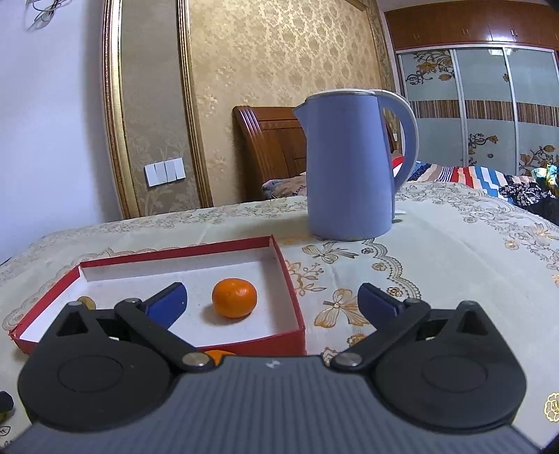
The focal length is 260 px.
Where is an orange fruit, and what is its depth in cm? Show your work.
Pixel: (233, 297)
Edge pixels: (234, 278), (234, 318)
Apparent size = 318 - 278 = 40 px
Real size ≈ 4.0 cm
Distance = focal length × real size / apparent size = 260 × 4.0 / 40 = 26.0 cm
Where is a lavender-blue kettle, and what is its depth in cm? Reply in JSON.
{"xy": [352, 183], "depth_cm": 37.4}
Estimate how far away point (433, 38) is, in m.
2.187
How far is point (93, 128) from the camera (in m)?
0.842
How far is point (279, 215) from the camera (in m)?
0.546
